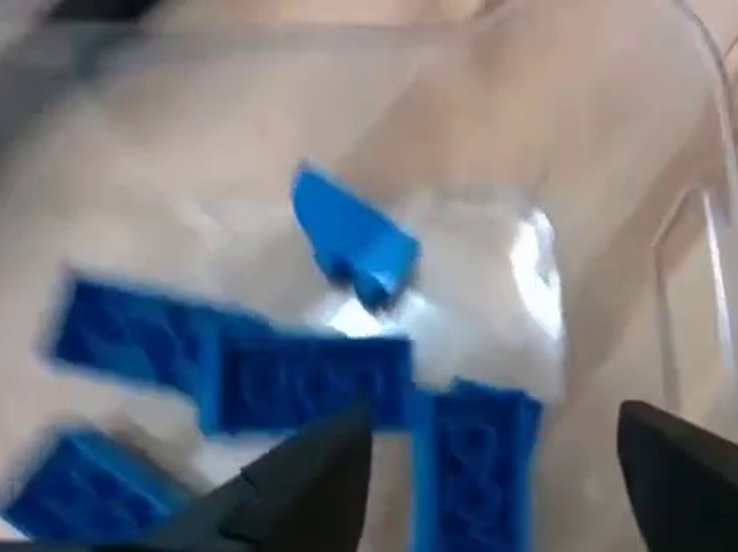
Ignoring sideways offset, the blue block @ (471, 421) is ahead of the fingertips along the gripper's pointing direction by 55 mm.
The TCP must translate sideways to align with the blue block @ (471, 421), by 2 mm left.
